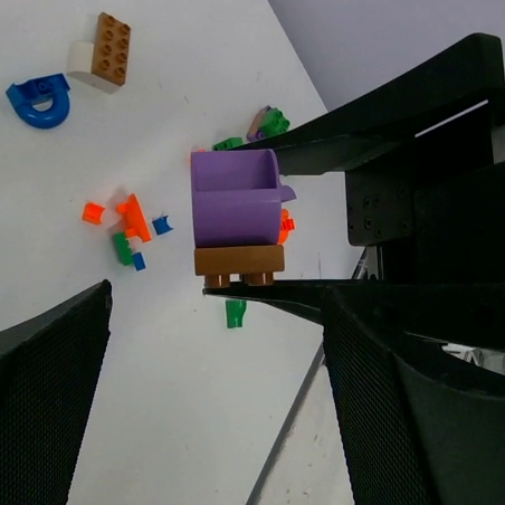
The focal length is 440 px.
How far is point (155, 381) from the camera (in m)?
0.422
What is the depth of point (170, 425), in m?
0.426
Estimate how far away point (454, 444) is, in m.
0.059
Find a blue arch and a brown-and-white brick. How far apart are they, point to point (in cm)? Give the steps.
Blue arch: pixel (44, 101), depth ≈ 38.1 cm
Brown-and-white brick: pixel (103, 51), depth ≈ 40.5 cm
Offset in the image plane ≈ 7.0 cm
Depth offset = 40.5 − 38.1 = 2.4 cm
Distance = √(offset in the image plane² + depth offset²) = √(7.0² + 2.4²) = 7.4 cm
